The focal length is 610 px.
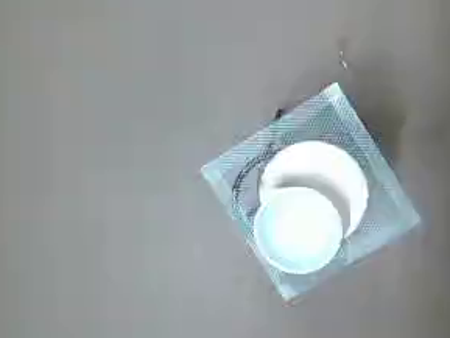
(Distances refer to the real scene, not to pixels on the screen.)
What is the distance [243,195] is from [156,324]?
24.0 centimetres

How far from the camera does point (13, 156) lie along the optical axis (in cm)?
65.4

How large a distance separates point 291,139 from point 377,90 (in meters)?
0.15

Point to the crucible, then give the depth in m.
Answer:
[306,204], 0.446 m

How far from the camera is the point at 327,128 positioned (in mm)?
455

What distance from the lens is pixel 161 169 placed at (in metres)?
0.62

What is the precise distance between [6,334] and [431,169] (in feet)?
1.59

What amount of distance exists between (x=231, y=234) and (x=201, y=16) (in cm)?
21.2

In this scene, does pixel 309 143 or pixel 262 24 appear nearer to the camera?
pixel 309 143

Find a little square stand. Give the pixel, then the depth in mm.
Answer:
(382, 220), 455 mm

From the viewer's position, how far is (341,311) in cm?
60.7

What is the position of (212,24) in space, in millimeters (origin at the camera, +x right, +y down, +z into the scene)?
(-9, -135, 594)

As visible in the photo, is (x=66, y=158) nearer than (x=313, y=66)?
No

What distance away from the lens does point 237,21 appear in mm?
588

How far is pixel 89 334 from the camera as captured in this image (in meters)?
0.67

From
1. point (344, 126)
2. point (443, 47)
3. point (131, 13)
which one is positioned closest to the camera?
point (344, 126)

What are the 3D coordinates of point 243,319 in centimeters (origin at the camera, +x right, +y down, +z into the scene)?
(2.0, 15.9, 63.1)

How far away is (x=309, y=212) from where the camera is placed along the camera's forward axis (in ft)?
1.46

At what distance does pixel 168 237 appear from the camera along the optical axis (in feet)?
2.08
